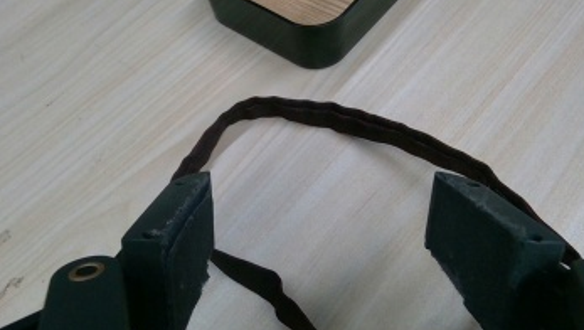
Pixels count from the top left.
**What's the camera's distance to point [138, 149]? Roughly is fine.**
19cm

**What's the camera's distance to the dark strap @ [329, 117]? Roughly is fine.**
18cm

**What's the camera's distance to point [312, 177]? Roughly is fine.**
17cm

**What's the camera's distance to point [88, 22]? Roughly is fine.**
24cm

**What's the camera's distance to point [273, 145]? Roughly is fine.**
18cm

